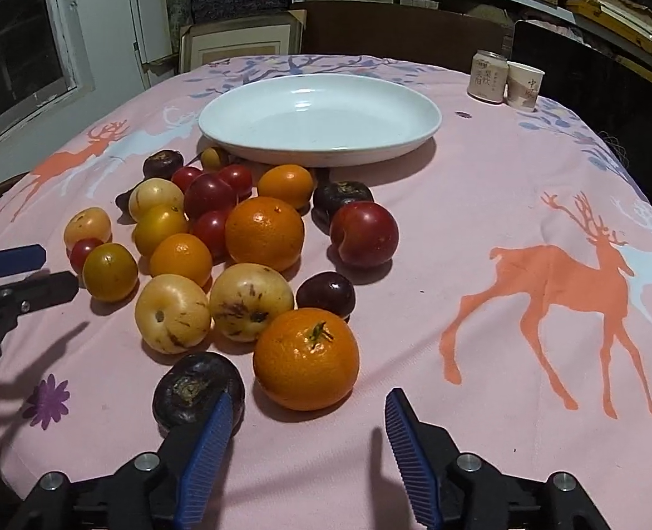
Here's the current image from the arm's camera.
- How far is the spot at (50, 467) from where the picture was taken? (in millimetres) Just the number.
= 106
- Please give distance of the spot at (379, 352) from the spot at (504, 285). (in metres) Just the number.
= 0.099
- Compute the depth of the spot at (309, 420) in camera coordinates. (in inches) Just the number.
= 5.4
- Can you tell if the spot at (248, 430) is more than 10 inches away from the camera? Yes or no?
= no
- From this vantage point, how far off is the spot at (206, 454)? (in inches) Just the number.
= 3.1
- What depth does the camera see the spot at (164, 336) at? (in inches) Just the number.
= 5.8
